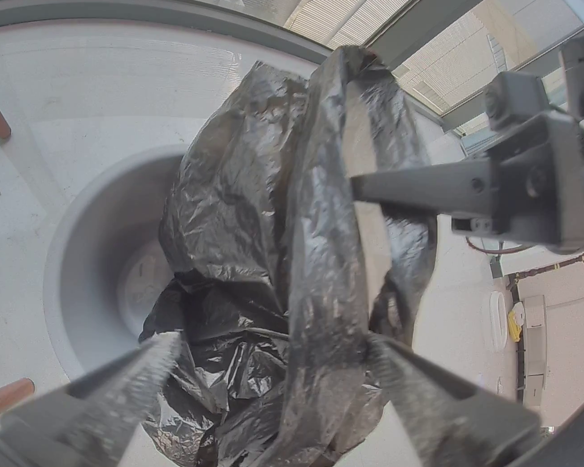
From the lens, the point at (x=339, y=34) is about 29.5 inches away.
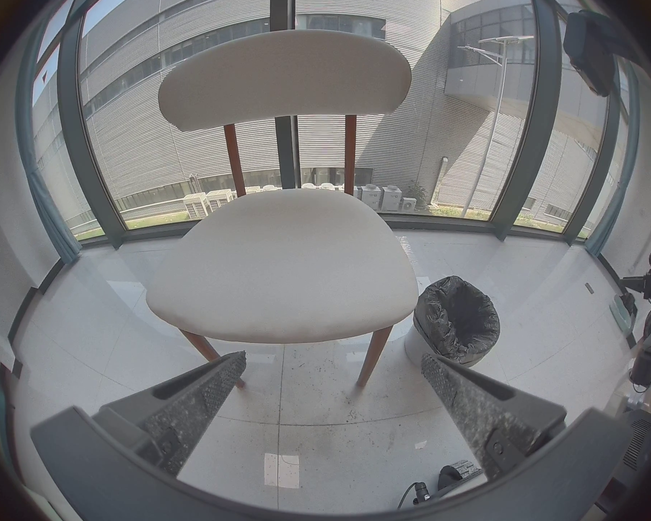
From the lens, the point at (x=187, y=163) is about 27.3 inches away.
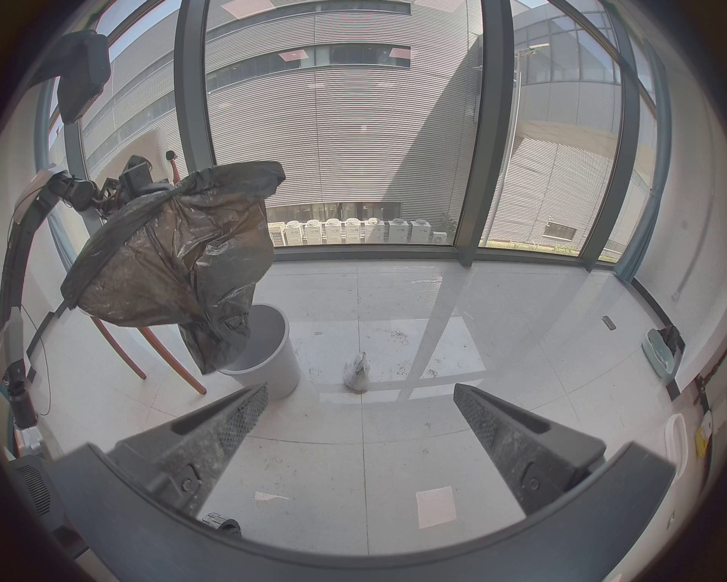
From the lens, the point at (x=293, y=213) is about 39.2 inches away.
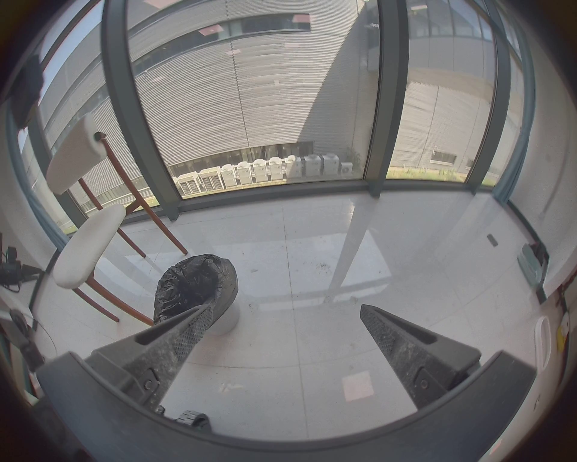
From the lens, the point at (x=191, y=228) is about 34.8 inches away.
